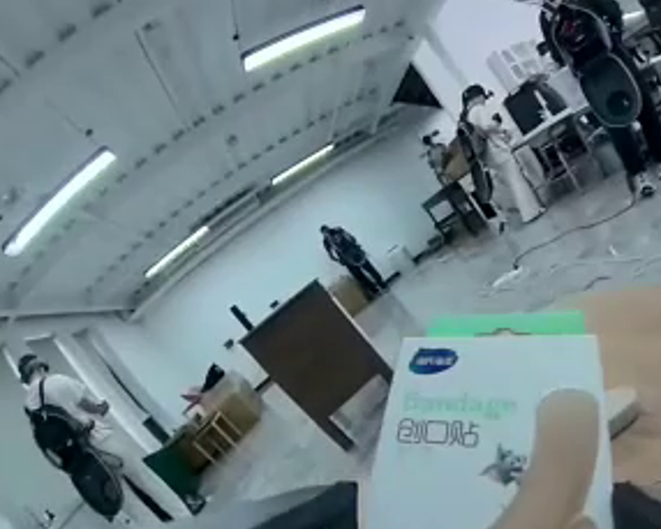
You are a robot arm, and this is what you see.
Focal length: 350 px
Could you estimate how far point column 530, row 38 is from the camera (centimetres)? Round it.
447 centimetres

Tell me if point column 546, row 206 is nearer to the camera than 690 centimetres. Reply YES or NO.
YES

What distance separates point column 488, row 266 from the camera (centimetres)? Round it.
280 centimetres

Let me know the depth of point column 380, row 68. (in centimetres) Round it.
492 centimetres

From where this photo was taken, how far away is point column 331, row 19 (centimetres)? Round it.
295 centimetres

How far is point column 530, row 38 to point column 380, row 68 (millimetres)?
2427 millimetres

